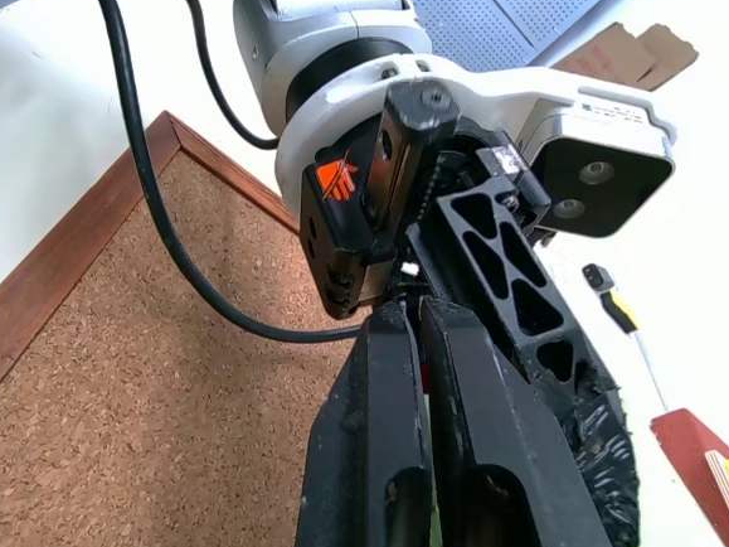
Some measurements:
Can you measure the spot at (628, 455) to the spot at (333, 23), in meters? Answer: 0.132 meters.
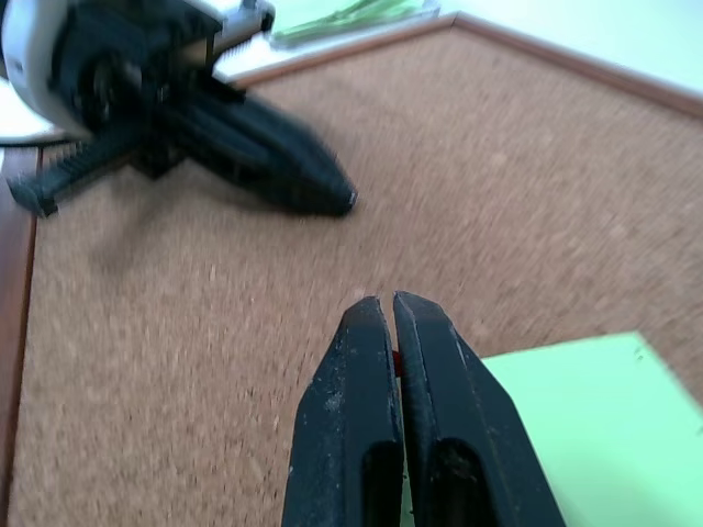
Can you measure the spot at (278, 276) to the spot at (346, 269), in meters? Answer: 0.022 meters.
